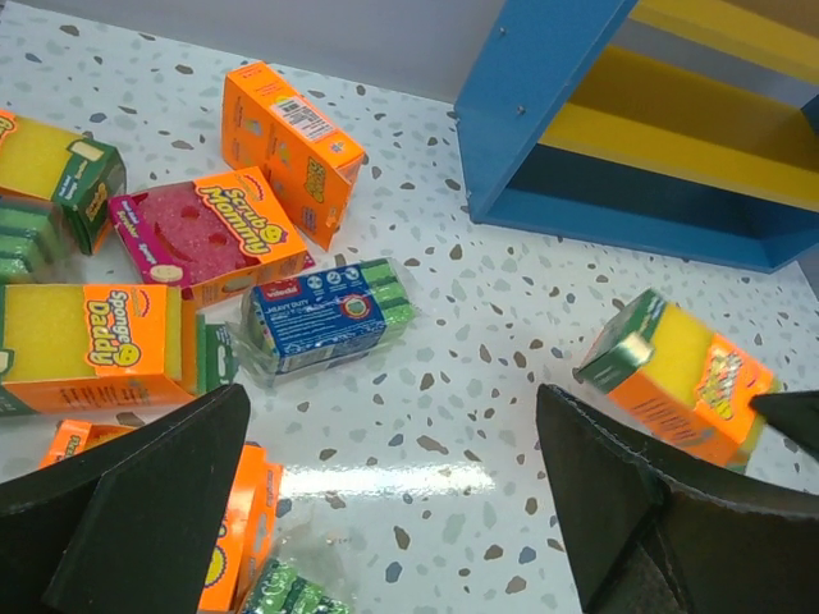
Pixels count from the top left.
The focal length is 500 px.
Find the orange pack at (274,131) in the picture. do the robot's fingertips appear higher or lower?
lower
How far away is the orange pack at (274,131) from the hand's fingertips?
about 36.0 centimeters
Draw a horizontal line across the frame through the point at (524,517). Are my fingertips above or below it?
above
